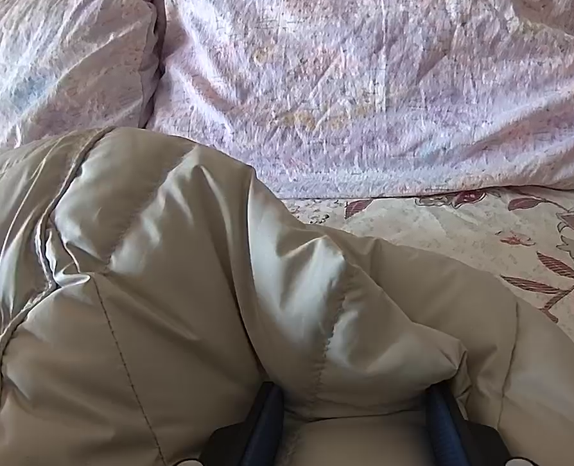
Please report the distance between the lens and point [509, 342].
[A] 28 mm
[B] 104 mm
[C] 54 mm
[B] 104 mm
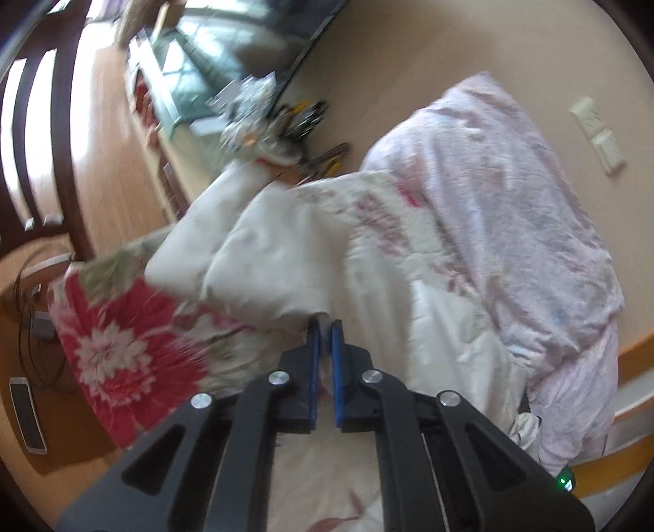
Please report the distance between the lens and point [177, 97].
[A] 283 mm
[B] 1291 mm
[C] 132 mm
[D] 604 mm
[D] 604 mm
